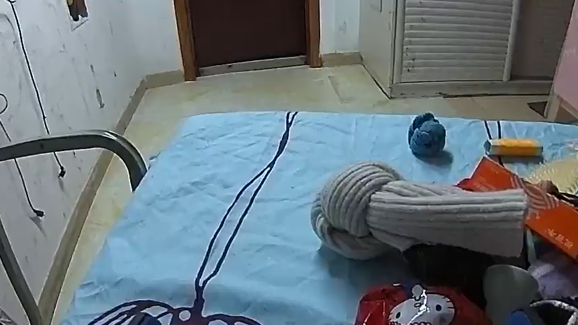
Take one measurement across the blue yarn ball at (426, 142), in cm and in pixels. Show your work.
Real size ≈ 4.5 cm
Opposite edges: (426, 112), (426, 161)
Size in the image = 161 - 112 = 49 px
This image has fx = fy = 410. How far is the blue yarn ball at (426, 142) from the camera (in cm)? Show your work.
Depth = focal length × real size / size in the image = 410 × 4.5 / 49 = 37.7 cm
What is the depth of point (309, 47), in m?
2.582
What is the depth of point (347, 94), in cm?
228.8
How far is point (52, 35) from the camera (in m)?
1.201
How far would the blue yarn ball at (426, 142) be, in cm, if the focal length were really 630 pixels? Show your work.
Depth = focal length × real size / size in the image = 630 × 4.5 / 49 = 57.9 cm
